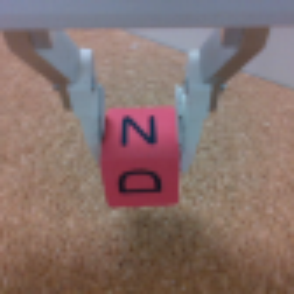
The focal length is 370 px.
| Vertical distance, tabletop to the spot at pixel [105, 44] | 0.000m |
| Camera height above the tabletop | 0.189m |
